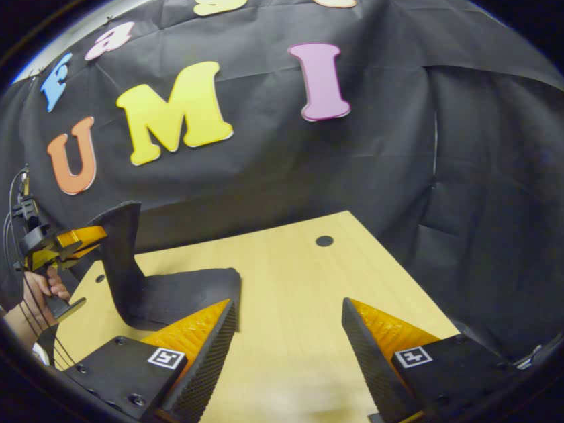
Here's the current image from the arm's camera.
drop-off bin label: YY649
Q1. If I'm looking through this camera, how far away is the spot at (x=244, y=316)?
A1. Around 0.417 m.

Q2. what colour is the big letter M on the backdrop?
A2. The M is yellow.

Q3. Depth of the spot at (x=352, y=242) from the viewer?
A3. Around 0.600 m.

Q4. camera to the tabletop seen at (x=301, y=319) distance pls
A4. Around 0.389 m.

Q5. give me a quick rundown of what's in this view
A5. A fisheye view from a gripper with two jaws at the bottom edge, looking over a light work surface with a dark folded item on its left side. A hand on the left is holding another device with a yellow-orange part. Behind it all is a dark sheet with colourful cut-out letters stuck to it.

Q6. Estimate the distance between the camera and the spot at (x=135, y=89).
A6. Around 0.440 m.

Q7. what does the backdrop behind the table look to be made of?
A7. It looks like a creased fabric or similar flexible sheet.

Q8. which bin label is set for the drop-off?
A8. YY649

